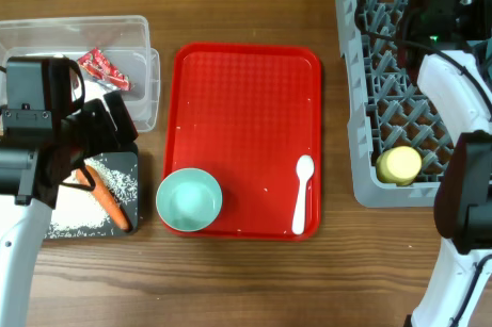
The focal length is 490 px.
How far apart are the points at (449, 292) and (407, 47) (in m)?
0.335
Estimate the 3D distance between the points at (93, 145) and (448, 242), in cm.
44.7
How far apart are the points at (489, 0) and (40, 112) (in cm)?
64.8
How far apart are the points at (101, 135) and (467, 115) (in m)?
0.435
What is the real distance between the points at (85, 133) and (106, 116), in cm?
3.9
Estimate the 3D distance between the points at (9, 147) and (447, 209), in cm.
45.8
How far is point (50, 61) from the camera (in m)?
0.488
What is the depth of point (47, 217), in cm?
45.8
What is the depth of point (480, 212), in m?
0.523
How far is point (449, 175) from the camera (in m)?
0.541
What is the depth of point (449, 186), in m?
0.541
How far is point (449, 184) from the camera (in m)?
0.541
